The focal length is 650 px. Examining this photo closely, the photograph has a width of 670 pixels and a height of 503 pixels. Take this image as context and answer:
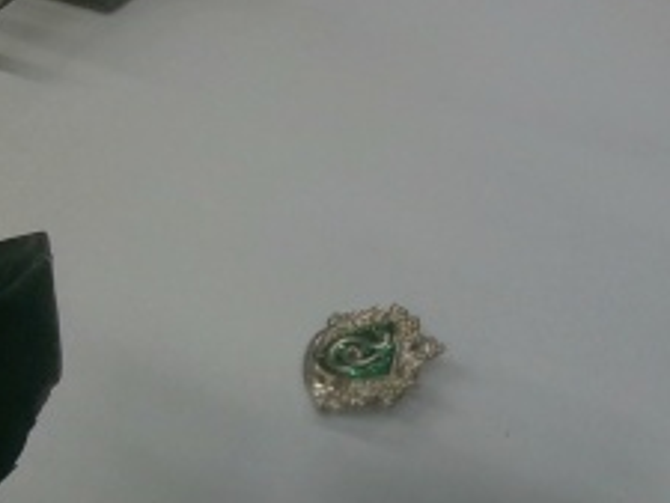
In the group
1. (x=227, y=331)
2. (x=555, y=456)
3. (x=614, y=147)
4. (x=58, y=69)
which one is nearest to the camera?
(x=555, y=456)

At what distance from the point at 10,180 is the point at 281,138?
10.6cm

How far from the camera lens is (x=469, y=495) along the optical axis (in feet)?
0.555

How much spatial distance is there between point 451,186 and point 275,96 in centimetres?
8.9

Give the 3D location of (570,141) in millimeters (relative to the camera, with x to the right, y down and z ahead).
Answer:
(95, -45, 264)

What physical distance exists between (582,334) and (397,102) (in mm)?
127

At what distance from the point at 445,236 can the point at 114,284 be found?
113 mm

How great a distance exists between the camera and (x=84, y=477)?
16.8 cm

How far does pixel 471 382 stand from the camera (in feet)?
0.626

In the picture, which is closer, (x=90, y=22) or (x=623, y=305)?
(x=623, y=305)

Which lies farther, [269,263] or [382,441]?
[269,263]

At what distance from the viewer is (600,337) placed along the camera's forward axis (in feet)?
0.663

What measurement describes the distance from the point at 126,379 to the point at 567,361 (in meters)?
0.130

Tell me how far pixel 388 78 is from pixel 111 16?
0.485 feet

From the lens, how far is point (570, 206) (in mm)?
239

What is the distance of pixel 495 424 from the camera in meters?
0.182

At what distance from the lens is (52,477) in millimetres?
168

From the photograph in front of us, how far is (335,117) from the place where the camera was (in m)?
0.271

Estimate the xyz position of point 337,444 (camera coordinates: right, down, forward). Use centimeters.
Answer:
(0.1, 5.2, 17.7)

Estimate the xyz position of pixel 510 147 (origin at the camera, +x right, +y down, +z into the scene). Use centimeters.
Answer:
(7.0, -4.2, 26.1)

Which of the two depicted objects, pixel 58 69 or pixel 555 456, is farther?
pixel 58 69

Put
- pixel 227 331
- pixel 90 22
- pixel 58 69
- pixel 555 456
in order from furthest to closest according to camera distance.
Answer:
1. pixel 90 22
2. pixel 58 69
3. pixel 227 331
4. pixel 555 456

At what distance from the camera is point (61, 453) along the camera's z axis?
0.564 feet
